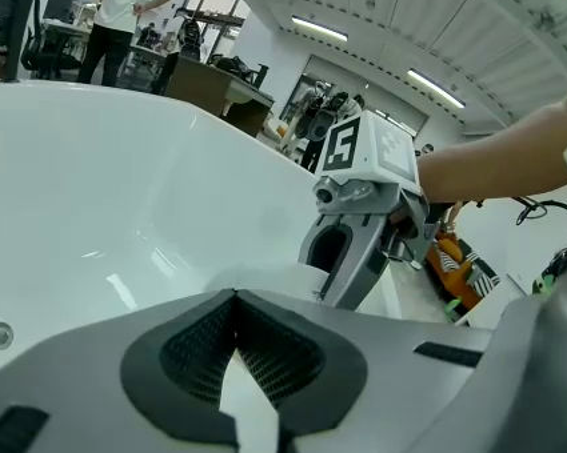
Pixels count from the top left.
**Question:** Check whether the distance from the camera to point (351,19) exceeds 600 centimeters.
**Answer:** no

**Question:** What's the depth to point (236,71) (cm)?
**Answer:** 250.7

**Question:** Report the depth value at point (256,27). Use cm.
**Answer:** 389.4

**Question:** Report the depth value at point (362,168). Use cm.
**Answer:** 16.6

